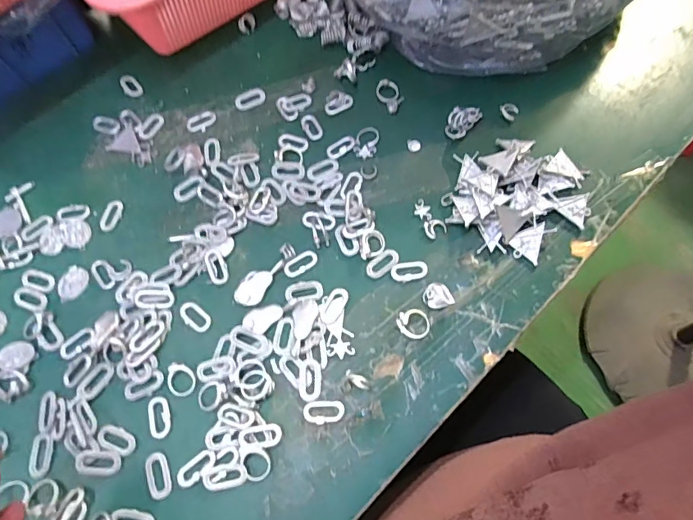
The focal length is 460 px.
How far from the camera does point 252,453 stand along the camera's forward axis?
0.296 meters

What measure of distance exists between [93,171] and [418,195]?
0.274m

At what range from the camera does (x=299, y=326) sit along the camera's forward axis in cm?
32.6

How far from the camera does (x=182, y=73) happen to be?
440 mm

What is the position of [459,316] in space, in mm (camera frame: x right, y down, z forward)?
(80, 40, 325)

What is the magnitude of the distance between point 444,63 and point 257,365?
299 mm

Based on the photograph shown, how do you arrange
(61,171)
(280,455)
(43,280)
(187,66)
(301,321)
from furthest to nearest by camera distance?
(187,66) > (61,171) > (43,280) > (301,321) > (280,455)

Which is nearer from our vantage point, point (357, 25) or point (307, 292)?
point (307, 292)

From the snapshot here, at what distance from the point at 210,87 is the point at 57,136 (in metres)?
0.139

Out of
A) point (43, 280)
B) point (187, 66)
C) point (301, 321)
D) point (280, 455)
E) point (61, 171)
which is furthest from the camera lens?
point (187, 66)

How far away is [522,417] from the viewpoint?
46.4 centimetres

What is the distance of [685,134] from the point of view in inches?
14.55

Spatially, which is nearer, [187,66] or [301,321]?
[301,321]

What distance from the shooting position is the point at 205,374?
1.056 feet

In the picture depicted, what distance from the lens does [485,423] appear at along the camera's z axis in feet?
1.513

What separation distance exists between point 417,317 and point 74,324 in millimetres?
249

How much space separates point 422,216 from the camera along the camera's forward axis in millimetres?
357

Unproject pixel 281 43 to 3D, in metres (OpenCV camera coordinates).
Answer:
(-0.061, -0.206, 0.443)

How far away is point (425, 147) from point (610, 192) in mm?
149

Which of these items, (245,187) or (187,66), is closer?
(245,187)

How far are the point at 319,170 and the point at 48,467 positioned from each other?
27.9 centimetres

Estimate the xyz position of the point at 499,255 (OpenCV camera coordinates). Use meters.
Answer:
(0.114, -0.003, 0.339)

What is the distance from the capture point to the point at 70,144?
1.358 ft
